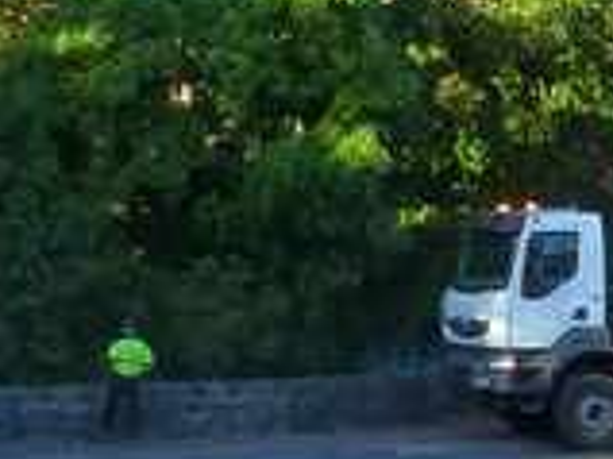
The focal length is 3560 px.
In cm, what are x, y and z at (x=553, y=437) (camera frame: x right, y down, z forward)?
(255, 215, 3666)

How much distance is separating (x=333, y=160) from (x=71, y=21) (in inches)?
139

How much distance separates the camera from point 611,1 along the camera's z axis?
4721cm

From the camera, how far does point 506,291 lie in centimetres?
3592

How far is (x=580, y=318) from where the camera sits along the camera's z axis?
3602cm

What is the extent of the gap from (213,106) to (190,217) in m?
1.46

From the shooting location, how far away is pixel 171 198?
43587 millimetres

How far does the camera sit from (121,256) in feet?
137

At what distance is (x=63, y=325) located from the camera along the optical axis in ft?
132

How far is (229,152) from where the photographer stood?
4406cm

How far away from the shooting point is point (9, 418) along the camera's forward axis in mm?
36051

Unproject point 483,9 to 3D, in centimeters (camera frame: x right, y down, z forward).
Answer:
(231, -286, 4624)

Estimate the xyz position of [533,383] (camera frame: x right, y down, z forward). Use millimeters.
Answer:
(2269, 1537, 35451)

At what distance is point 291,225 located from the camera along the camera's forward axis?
43.5 metres

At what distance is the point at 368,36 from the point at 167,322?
16.3 ft

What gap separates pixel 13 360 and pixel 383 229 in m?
5.41

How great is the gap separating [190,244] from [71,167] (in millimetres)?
2095
